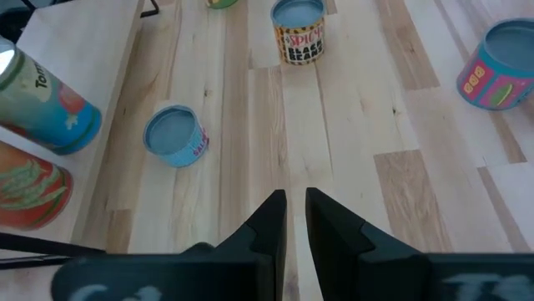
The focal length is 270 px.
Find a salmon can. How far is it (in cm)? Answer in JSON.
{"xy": [174, 137], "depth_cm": 30.7}
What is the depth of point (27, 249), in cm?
20.8
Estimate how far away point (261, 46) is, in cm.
38.6
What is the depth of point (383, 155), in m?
0.281
